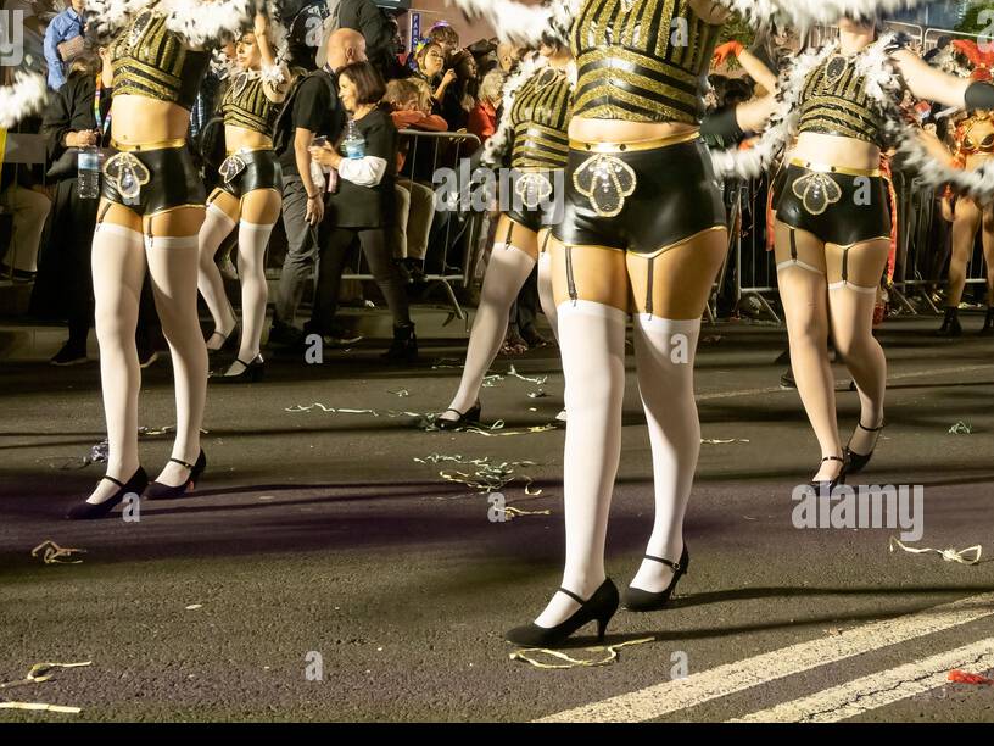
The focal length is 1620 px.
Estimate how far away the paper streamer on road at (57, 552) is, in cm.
563.7
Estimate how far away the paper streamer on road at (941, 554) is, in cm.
597.9
